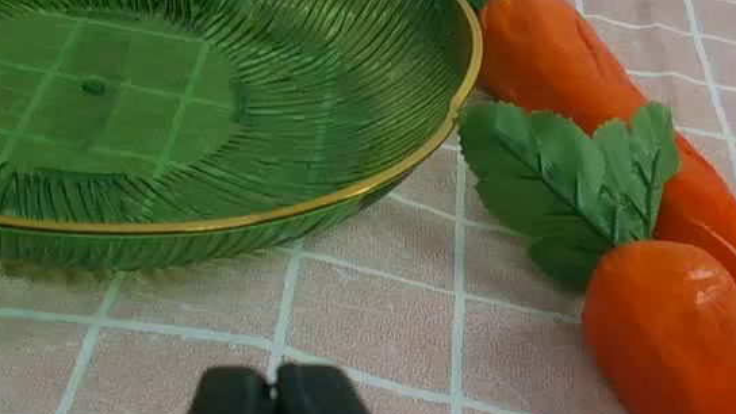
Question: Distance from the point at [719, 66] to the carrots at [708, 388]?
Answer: 23 cm.

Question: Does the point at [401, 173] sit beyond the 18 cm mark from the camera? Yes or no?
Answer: Yes.

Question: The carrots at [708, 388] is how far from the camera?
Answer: 30 cm.

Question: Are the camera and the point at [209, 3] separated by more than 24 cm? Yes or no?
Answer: Yes.

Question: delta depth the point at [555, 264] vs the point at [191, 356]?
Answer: 5 cm.

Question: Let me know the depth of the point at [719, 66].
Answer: 50 cm.

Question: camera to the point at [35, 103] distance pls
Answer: 39 cm.

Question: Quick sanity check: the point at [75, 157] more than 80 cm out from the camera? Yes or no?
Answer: No.

